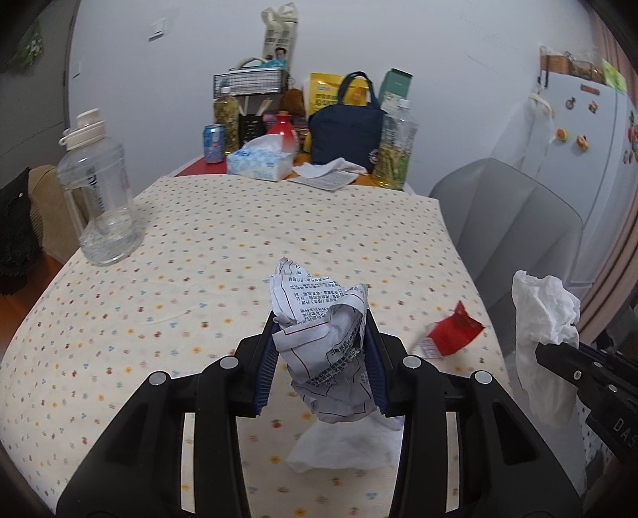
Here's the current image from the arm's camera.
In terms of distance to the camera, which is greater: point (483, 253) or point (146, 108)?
point (146, 108)
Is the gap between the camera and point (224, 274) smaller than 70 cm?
yep
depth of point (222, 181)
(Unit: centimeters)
about 51.7 cm
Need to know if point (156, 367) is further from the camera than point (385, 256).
nope
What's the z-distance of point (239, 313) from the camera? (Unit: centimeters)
about 24.8 cm
